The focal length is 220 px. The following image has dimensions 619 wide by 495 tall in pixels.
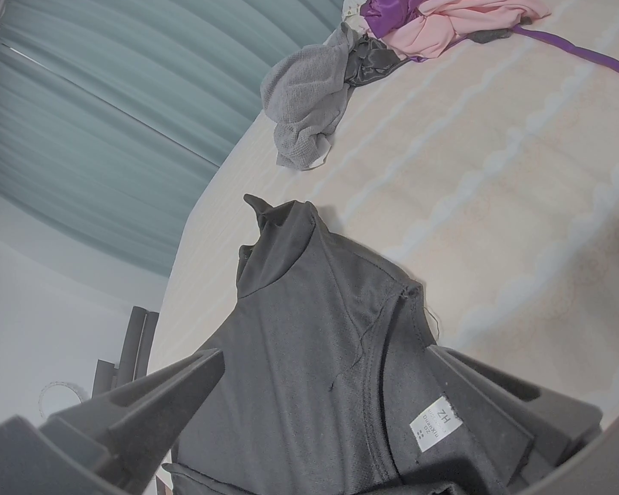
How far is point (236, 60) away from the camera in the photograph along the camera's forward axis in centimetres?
104.8

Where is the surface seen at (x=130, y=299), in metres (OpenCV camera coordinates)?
(-1.925, 0.559, 1.983)

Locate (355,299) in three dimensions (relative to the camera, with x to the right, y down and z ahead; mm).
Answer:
(34, 39, 161)

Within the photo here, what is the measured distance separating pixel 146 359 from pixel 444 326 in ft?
8.261

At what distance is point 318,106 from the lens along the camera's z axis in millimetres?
319

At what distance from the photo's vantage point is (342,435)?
0.127 m

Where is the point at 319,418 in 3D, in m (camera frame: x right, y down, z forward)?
(0.007, 0.135, 0.149)

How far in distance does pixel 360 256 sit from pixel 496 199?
0.109 metres

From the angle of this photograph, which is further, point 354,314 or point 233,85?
point 233,85

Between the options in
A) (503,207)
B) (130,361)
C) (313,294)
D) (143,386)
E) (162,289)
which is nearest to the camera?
(143,386)

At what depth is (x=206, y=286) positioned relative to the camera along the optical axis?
488mm

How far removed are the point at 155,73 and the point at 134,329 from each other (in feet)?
7.217

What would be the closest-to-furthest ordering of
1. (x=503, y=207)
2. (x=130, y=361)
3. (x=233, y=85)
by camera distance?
(x=503, y=207), (x=233, y=85), (x=130, y=361)

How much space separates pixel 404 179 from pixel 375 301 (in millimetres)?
113

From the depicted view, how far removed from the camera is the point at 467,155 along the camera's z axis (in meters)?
0.144

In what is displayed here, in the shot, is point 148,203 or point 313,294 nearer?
point 313,294

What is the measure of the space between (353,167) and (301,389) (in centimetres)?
23.7

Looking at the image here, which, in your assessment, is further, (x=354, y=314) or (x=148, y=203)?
(x=148, y=203)

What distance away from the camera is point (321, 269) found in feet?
0.701

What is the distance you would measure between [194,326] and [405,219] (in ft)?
1.611

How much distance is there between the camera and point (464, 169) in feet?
0.470

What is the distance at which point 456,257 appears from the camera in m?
0.129

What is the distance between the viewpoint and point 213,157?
1485 mm
